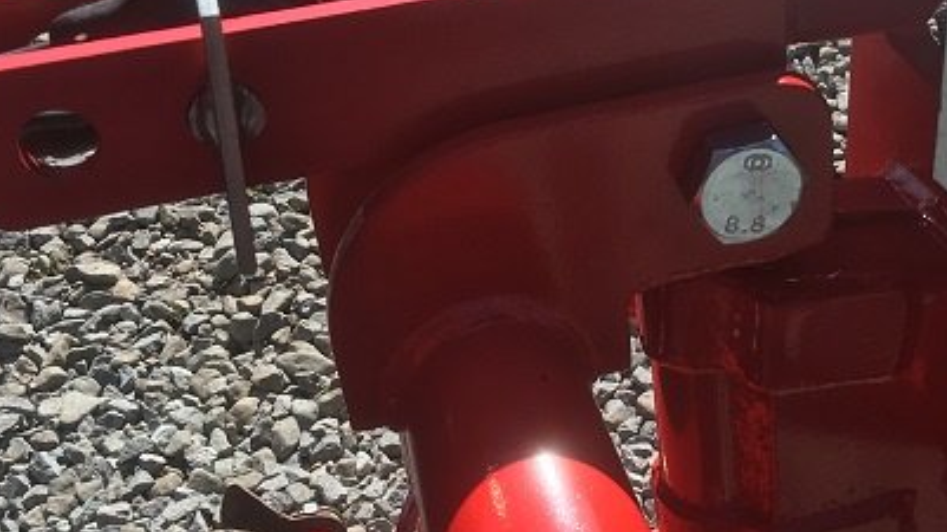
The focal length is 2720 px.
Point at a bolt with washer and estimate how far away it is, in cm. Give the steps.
Position in the image: (749, 187)
Opposite edges: (723, 244), (773, 128)
Apparent span = sqrt((773 - 723)^2 + (244 - 128)^2) = 126 px
Physical span: about 4.1 cm
Distance = focal length * physical span / apparent span = 2720 * 4.1 / 126 = 88.5 cm
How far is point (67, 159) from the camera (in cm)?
84.2
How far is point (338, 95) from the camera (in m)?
0.845
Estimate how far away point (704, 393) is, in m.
0.985
